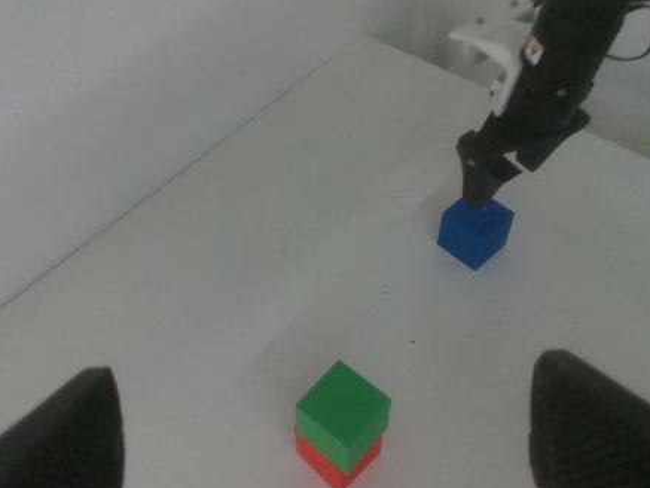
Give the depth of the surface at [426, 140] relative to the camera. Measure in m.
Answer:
It's roughly 0.828 metres from the lens.
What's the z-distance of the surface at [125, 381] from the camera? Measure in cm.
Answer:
Roughly 63.1 centimetres from the viewpoint.
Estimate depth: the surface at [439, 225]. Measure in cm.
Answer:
Roughly 74.0 centimetres.
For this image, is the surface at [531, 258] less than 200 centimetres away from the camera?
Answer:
yes
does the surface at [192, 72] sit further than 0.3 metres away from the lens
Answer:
yes
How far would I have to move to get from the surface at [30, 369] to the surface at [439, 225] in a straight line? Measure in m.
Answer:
That's roughly 0.442 metres.
